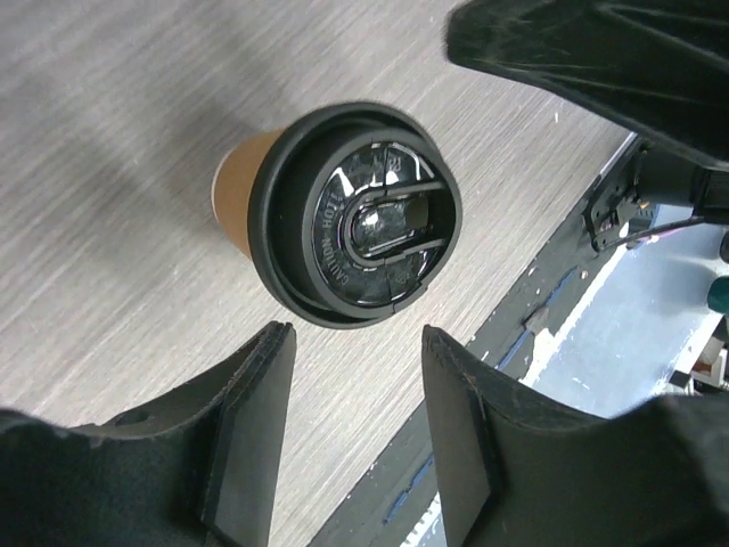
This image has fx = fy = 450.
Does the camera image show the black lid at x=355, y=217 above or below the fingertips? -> above
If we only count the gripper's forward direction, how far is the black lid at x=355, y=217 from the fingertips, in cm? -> around 3.5 centimetres
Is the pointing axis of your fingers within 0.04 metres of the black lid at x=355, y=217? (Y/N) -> Y
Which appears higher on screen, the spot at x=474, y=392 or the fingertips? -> the fingertips
